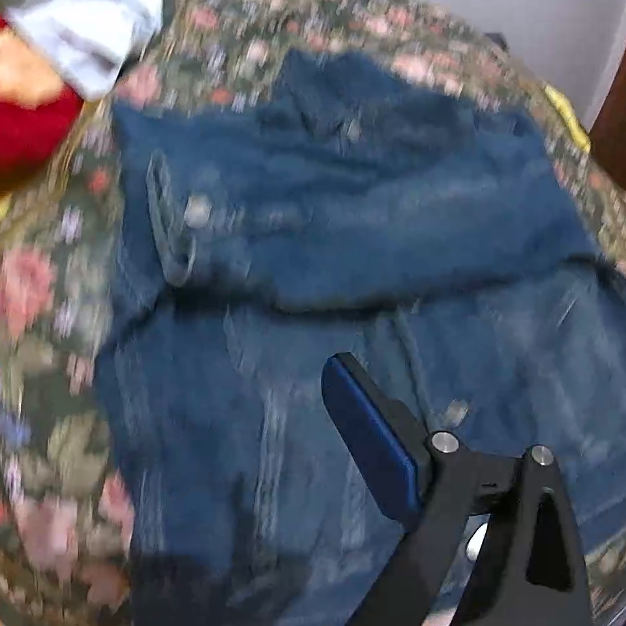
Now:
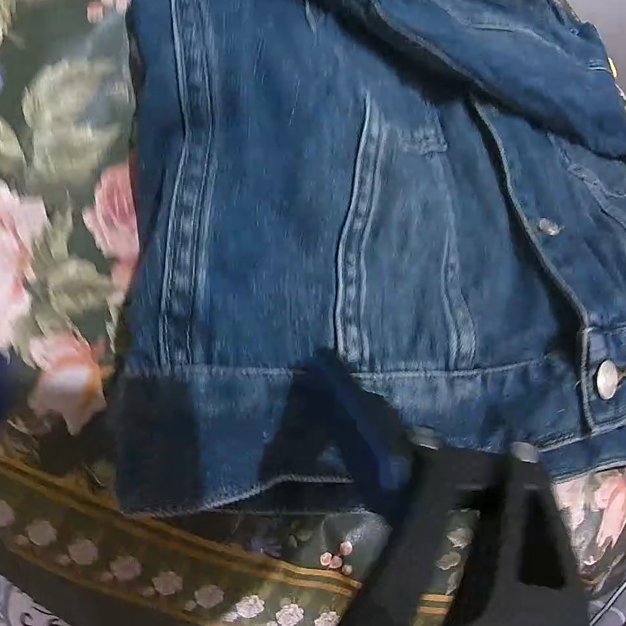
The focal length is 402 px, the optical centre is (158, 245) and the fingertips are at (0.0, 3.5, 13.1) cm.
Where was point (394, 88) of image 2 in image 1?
[309, 346]
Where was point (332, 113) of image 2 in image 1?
[238, 421]
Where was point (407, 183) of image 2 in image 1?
[308, 442]
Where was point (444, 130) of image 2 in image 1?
[367, 347]
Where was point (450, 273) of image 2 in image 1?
[352, 488]
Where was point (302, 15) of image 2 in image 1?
[219, 333]
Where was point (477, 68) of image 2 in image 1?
[388, 291]
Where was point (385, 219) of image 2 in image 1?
[292, 469]
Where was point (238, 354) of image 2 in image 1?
[191, 574]
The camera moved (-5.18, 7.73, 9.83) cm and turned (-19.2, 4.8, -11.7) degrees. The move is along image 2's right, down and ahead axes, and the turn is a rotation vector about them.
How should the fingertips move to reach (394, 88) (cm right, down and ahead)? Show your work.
Same point in image 1: (309, 346)
Lens distortion: too large to triangulate
Depth by eye ≈ 16.9 cm
Right of the camera ≈ 12.1 cm
Down from the camera ≈ -8.1 cm
Offset = (right, down, depth) − fingertips = (12.1, -8.1, 16.9) − (0.0, 3.5, 13.1) = (12.1, -11.6, 3.8) cm
Between the fingers? no
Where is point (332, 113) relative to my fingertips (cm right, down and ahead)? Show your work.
Same point in image 1: (238, 421)
Lens distortion: too large to triangulate
Depth by eye ≈ 14.1 cm
Right of the camera ≈ 6.8 cm
Down from the camera ≈ -5.2 cm
Offset = (right, down, depth) − fingertips = (6.8, -5.2, 14.1) − (0.0, 3.5, 13.1) = (6.8, -8.7, 1.0) cm
Between the fingers? no
